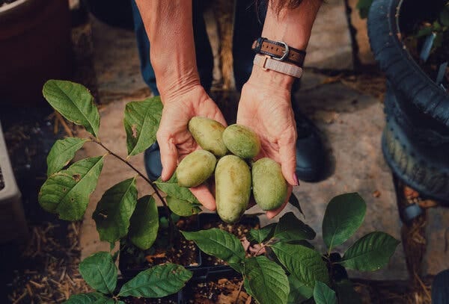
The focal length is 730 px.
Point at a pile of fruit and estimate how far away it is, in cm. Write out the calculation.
Pixel: (231, 169)
Edges: (189, 130), (279, 206)
Size in the image = √((279 - 189)² + (206 - 130)²) = 118 px
Actual size ≈ 15.2 cm
Distance = focal length · actual size / size in the image = 730 · 15.2 / 118 = 94.0 cm
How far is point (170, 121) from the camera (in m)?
1.027
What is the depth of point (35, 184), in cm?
131.2
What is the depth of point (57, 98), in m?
0.936
